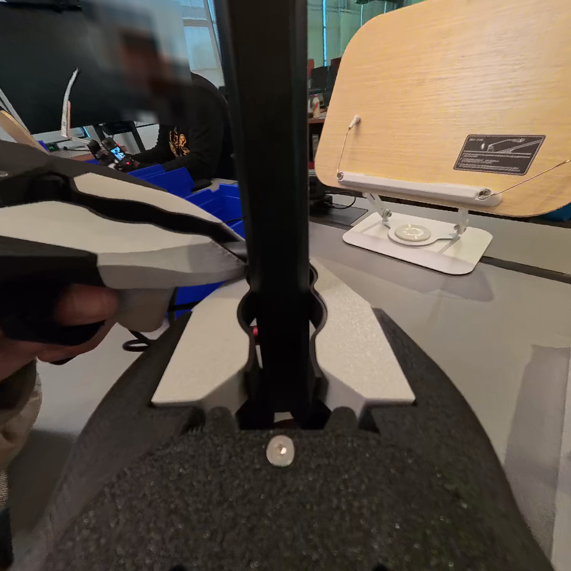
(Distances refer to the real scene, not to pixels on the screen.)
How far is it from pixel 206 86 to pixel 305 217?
131.6cm

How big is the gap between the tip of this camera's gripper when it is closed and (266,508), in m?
0.12

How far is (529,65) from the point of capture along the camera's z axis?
25.3 centimetres

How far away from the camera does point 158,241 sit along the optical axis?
97 mm

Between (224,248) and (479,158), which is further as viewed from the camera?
(479,158)

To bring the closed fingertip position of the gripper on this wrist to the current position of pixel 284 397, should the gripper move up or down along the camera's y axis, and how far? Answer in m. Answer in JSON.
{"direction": "down", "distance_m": 0.071}

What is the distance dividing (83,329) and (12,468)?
268 mm

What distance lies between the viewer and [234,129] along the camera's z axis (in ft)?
0.23

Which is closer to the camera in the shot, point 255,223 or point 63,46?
point 255,223

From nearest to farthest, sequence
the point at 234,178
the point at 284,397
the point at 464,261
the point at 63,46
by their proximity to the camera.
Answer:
the point at 284,397, the point at 464,261, the point at 234,178, the point at 63,46

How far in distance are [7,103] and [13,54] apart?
92.6 cm

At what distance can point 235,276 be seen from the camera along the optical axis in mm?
114

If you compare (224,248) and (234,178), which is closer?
(224,248)

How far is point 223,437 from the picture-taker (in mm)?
52

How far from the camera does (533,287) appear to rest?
1.073ft

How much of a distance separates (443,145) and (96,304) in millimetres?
396

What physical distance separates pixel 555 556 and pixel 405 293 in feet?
0.84

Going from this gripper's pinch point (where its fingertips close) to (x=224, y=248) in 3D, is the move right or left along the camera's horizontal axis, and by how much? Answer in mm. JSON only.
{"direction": "left", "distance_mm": 27}

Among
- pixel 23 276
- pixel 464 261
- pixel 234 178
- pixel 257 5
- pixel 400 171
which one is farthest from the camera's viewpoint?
pixel 234 178

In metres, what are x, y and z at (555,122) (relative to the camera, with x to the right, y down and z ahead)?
(0.275, -0.166, 0.244)

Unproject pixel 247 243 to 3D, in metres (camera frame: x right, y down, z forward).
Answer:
(-0.014, -0.016, 0.089)

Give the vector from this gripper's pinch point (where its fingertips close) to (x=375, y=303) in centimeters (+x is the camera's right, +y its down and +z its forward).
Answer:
(12.9, 4.1, 18.9)

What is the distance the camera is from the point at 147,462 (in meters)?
0.05

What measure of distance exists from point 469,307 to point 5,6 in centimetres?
421.3

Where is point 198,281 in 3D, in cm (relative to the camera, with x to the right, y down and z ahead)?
(-3.8, -0.2, 10.5)

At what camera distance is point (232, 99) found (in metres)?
0.07

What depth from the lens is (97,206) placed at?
0.11 meters
